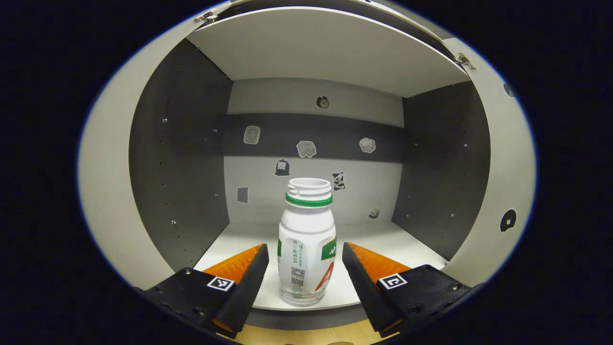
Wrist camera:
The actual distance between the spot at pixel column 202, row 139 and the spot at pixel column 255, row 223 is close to 276 mm.
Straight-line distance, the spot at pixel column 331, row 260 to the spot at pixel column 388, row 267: 55 mm.
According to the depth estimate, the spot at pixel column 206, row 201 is 258 mm from the camera.
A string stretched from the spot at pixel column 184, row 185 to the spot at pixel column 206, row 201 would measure 81 mm.
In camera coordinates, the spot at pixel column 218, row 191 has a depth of 317 mm.
